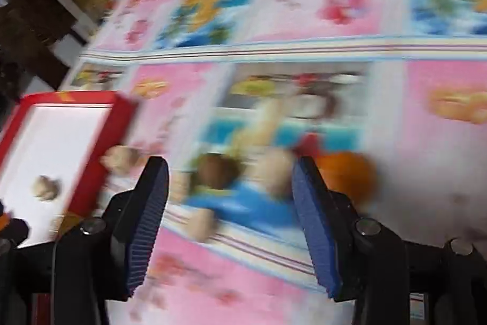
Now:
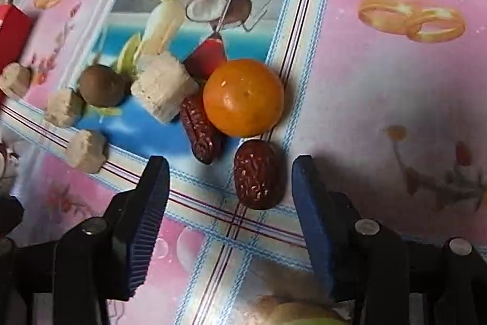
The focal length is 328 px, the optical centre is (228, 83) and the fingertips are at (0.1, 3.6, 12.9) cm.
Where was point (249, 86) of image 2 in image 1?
[344, 170]
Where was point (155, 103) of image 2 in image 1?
[268, 187]
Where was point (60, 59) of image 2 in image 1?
[171, 146]
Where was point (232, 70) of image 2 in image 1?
[329, 158]
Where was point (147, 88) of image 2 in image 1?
[260, 174]
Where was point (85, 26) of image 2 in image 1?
[193, 117]
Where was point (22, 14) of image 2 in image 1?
[124, 100]
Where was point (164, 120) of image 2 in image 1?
[278, 201]
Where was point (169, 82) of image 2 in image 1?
[278, 169]
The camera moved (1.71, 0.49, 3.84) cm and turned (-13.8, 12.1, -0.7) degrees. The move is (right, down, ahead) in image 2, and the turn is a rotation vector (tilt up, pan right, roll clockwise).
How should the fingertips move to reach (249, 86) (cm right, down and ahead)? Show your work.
Same point in image 1: (344, 170)
Lens distortion: too large to triangulate
Depth by eye ≈ 12.2 cm
Right of the camera = (x − centre x) × depth ÷ focal length = (249 − 228) × 12.2 ÷ 328 = 0.8 cm
Down from the camera = (y − centre y) × depth ÷ focal length = (86 − 83) × 12.2 ÷ 328 = 0.1 cm
Offset = (right, down, depth) − fingertips = (0.8, 0.1, 12.2) − (0.1, 3.6, 12.9) = (0.7, -3.5, -0.7) cm
Between the fingers? no
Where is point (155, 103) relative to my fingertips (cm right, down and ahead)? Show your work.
Same point in image 1: (268, 187)
Lens distortion: too large to triangulate
Depth by eye ≈ 14.2 cm
Right of the camera = (x − centre x) × depth ÷ focal length = (155 − 228) × 14.2 ÷ 328 = -3.2 cm
Down from the camera = (y − centre y) × depth ÷ focal length = (103 − 83) × 14.2 ÷ 328 = 0.9 cm
Offset = (right, down, depth) − fingertips = (-3.2, 0.9, 14.2) − (0.1, 3.6, 12.9) = (-3.3, -2.7, 1.3) cm
Between the fingers? no
